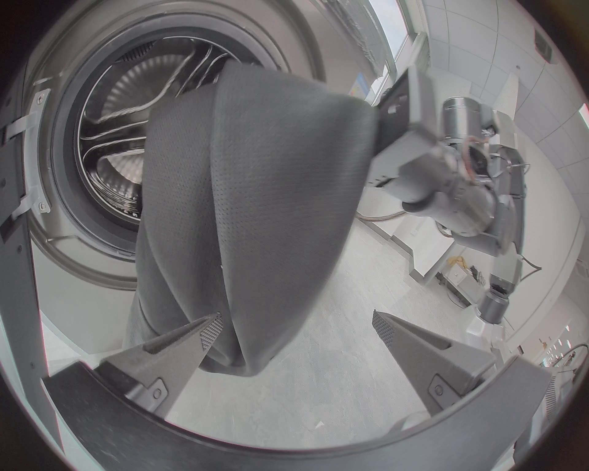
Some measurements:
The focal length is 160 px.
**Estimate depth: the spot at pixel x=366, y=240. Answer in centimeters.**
176.7 centimeters

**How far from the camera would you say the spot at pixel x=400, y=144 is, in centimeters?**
5.4 centimeters

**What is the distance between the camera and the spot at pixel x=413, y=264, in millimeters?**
1623 millimeters

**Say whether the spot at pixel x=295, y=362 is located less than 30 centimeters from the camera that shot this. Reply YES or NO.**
NO

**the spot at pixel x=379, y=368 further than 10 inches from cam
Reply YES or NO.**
YES

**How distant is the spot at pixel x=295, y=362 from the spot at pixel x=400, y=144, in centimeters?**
57.8 centimeters

